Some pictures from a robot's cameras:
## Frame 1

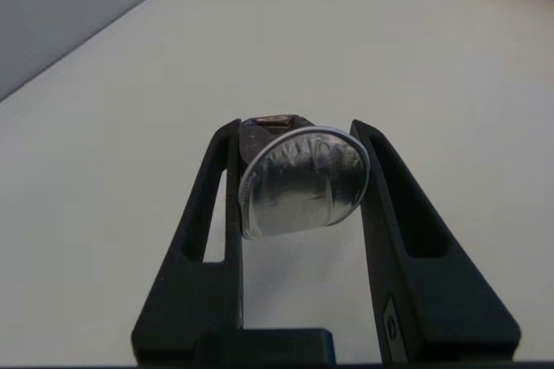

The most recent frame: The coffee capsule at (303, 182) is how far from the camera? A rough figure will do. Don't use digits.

Ten centimetres

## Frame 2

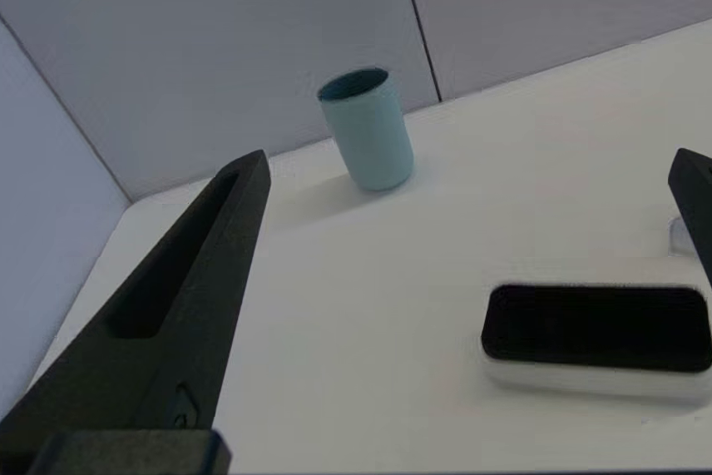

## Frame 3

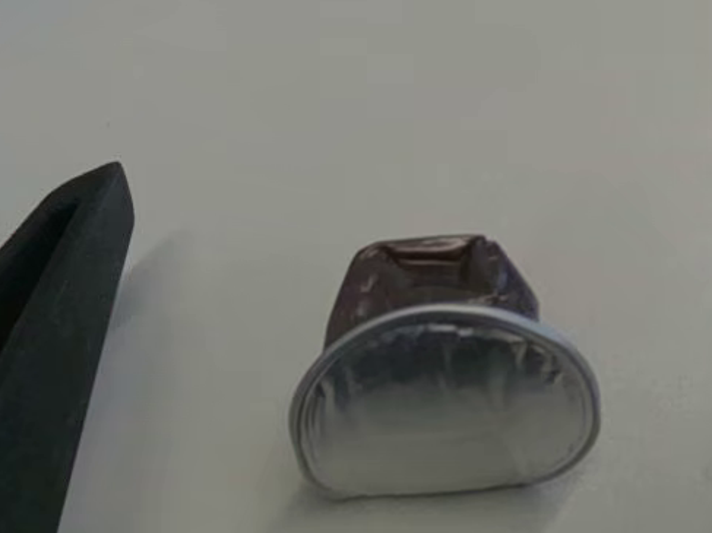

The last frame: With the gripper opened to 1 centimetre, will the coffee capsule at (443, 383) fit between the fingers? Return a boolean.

False

